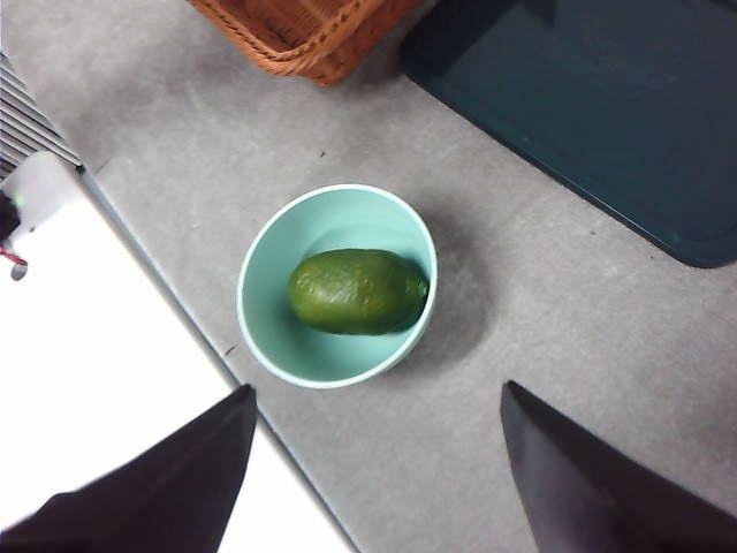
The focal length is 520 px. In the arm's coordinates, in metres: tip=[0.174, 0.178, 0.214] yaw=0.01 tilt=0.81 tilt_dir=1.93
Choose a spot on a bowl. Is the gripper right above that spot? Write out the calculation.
Bowl: pixel (268, 323)
Spot straight below the gripper: (491, 450)
Gap right in the picture ≈ -0.115 m
Gap up in the picture ≈ 0.067 m
Picture right, in the arm's axes = (cos(yaw), sin(yaw)) = (cos(0.01), sin(0.01)) = (1.000, 0.010)
Picture up, in the arm's axes = (-sin(yaw), cos(yaw)) = (-0.010, 1.000)
Move = gap right * picture right + gap up * picture up = -0.115 * (1.000, 0.010) + 0.067 * (-0.010, 1.000) = (-0.116, 0.066) m
New position = tip + move = (0.174, 0.178) + (-0.116, 0.066) = (0.058, 0.244) m
Distance to move = sqrt((-0.116)^2 + 0.066^2) = 0.133 m
Lined up (within 0.02 m)? 0.133 >= 0.02, so no
